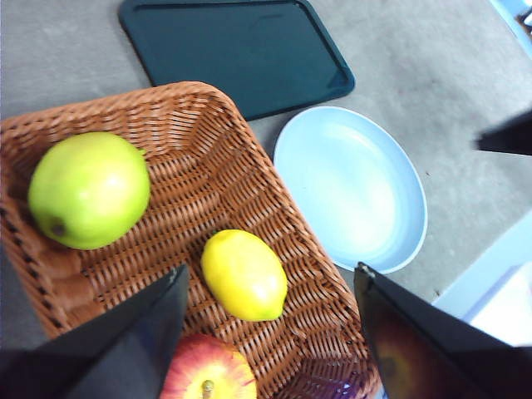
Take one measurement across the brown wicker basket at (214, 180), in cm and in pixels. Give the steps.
Real span ≈ 20.0 cm
Edges: (27, 291), (309, 231)
Apparent span = sqrt((309 - 27)^2 + (291 - 231)^2) = 288 px
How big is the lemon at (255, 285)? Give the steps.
Real span ≈ 7.8 cm
Edges: (209, 239), (282, 312)
Apparent span = sqrt((282 - 209)^2 + (312 - 239)^2) = 103 px
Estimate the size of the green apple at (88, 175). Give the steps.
Real span ≈ 7.8 cm
Edges: (88, 133), (88, 248)
Apparent span = 248 - 133 = 115 px
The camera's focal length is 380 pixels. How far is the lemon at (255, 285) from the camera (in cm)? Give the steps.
Distance = focal length * real span / apparent span = 380 * 7.8 / 103 = 28.8 cm
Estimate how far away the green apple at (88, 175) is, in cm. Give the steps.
Distance = focal length * real span / apparent span = 380 * 7.8 / 115 = 25.8 cm
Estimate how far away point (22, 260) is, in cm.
22.2
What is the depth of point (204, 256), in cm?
29.0
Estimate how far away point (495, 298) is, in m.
0.477
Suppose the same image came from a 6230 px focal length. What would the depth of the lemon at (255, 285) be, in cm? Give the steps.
Distance = focal length * real span / apparent span = 6230 * 7.8 / 103 = 471.8 cm
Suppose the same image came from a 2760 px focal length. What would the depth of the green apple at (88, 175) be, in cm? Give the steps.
Distance = focal length * real span / apparent span = 2760 * 7.8 / 115 = 187.2 cm
